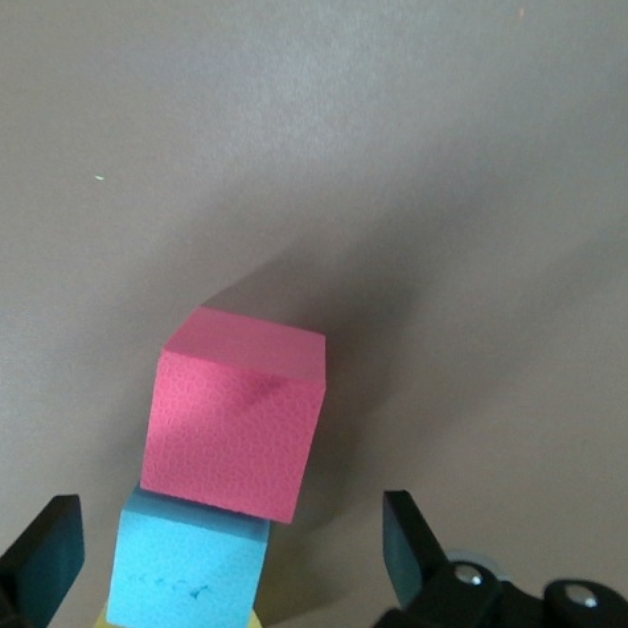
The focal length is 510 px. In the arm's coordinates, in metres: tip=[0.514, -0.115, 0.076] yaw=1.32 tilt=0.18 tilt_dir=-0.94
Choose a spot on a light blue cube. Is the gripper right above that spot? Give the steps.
Light blue cube: at (189, 558)
Spot straight below the gripper: (245, 458)
Gap right in the picture ≈ -0.023 m
Gap up in the picture ≈ -0.045 m
Picture right, in the arm's axes = (cos(yaw), sin(yaw)) = (cos(1.32), sin(1.32)) = (0.248, 0.969)
Picture up, in the arm's axes = (-sin(yaw), cos(yaw)) = (-0.969, 0.248)
Move = gap right × picture right + gap up × picture up = -0.023 × (0.248, 0.969) + (-0.045) × (-0.969, 0.248) = (0.038, -0.033) m
New position = tip + move = (0.514, -0.115) + (0.038, -0.033) = (0.552, -0.148) m
Length of the move = √(0.038² + (-0.033)²) = 0.050 m
Lined up (within 0.02 m)? 0.050 ≥ 0.02, so no
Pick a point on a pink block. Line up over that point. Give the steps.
Pink block: at (239, 389)
Spot straight below the gripper: (245, 458)
Gap right in the picture ≈ -0.001 m
Gap up in the picture ≈ 0.027 m
Picture right, in the arm's axes = (cos(yaw), sin(yaw)) = (cos(1.32), sin(1.32)) = (0.248, 0.969)
Picture up, in the arm's axes = (-sin(yaw), cos(yaw)) = (-0.969, 0.248)
Move = gap right × picture right + gap up × picture up = -0.001 × (0.248, 0.969) + 0.027 × (-0.969, 0.248) = (-0.026, 0.006) m
New position = tip + move = (0.514, -0.115) + (-0.026, 0.006) = (0.488, -0.109) m
Length of the move = √((-0.026)² + 0.006²) = 0.027 m
Lined up before moving (within 0.02 m)? 0.027 ≥ 0.02, so no
